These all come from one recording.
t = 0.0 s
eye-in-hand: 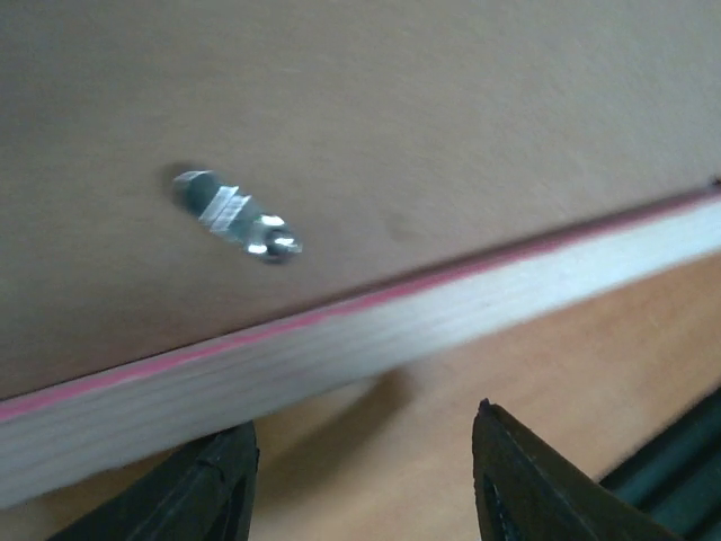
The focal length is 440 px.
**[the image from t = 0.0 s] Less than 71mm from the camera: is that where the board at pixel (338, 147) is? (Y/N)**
N

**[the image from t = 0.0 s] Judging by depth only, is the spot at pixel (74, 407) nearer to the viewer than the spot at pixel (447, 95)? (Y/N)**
Y

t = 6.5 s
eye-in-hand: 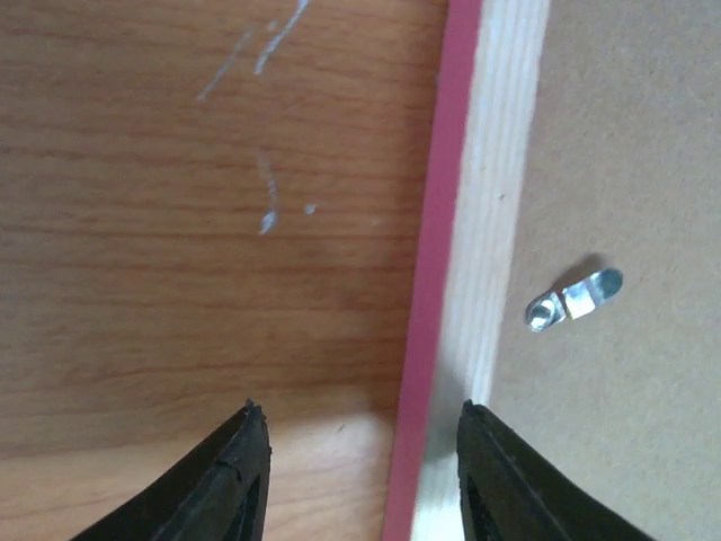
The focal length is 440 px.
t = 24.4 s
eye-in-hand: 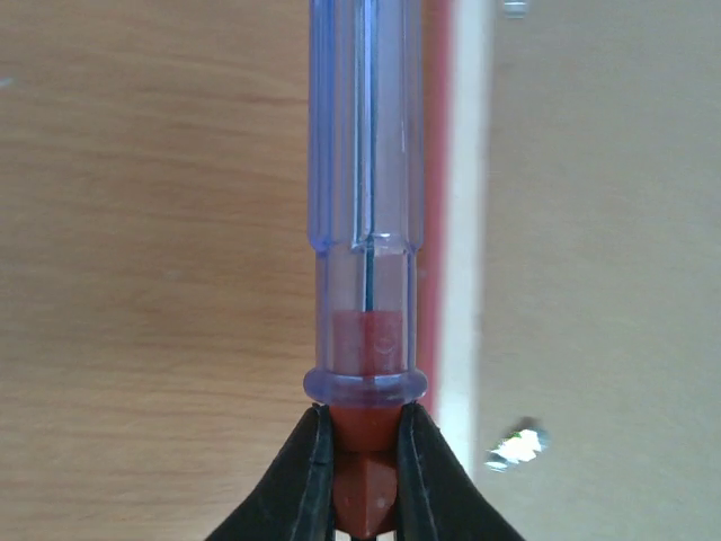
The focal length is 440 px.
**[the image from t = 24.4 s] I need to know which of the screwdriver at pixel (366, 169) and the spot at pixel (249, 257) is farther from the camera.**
The spot at pixel (249, 257).

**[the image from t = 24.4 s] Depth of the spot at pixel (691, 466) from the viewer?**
The spot at pixel (691, 466) sits about 183mm away.

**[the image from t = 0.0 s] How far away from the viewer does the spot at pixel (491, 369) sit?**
Roughly 121mm.

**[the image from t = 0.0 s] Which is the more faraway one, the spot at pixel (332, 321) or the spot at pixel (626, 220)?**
The spot at pixel (626, 220) is farther.

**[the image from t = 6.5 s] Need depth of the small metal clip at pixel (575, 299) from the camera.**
113mm, roughly.

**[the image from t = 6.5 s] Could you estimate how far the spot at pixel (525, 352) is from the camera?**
The camera is 114mm from the spot at pixel (525, 352).

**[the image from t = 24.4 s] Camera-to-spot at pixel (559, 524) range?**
Around 169mm.

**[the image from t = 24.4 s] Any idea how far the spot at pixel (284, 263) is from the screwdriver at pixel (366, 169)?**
Just about 90mm.

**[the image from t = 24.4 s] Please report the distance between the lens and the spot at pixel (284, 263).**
Estimated at 164mm.

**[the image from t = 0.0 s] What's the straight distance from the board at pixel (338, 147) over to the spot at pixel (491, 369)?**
Somewhere around 72mm.

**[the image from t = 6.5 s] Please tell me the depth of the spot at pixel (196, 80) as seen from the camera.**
It's roughly 93mm from the lens.

